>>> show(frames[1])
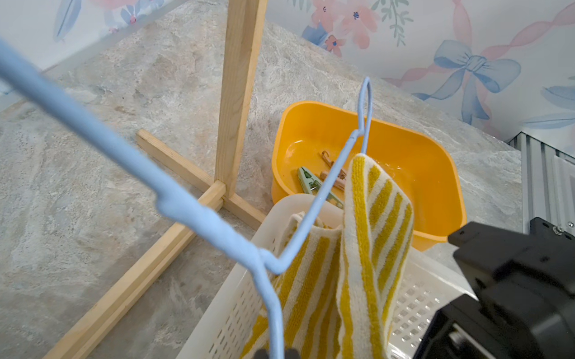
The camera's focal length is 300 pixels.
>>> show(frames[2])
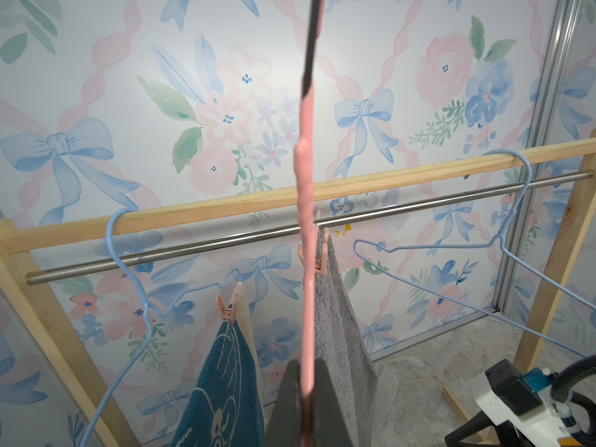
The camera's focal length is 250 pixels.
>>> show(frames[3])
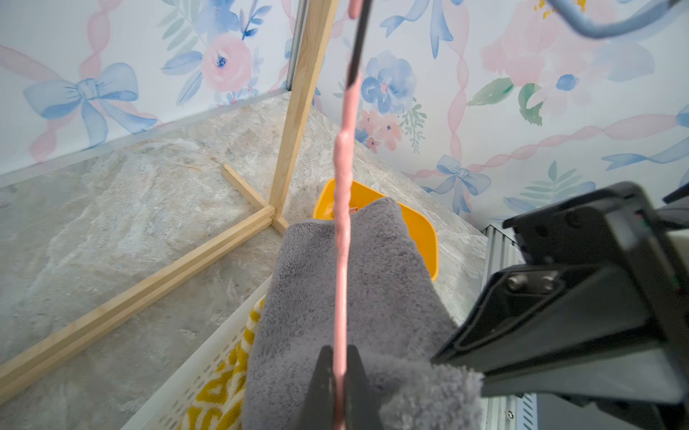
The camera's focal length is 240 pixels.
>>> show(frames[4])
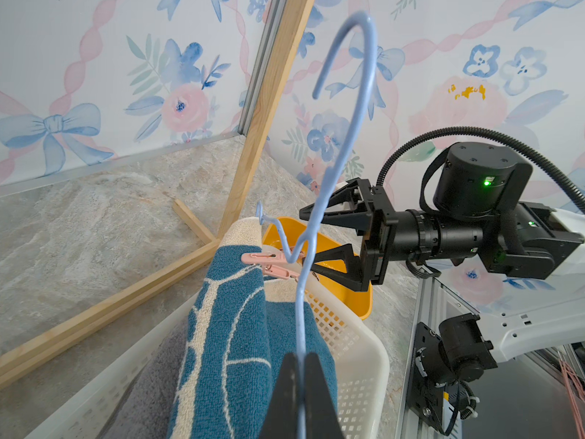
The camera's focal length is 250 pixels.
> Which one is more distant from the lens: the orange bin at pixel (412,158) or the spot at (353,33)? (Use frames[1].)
spot at (353,33)
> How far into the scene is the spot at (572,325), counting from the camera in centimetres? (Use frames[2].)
69.5
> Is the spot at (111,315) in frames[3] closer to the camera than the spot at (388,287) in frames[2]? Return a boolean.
True
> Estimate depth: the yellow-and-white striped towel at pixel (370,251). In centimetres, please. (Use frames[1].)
19.6
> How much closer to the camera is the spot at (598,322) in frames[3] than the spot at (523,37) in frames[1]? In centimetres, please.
44.9
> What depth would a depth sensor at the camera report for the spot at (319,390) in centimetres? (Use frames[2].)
7.5
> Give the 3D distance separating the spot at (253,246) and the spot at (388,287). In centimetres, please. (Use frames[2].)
41.8
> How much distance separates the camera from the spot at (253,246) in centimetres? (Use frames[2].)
56.6
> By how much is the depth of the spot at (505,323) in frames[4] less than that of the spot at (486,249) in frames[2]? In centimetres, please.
40.0
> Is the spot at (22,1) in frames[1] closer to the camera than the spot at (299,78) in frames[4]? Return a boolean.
True
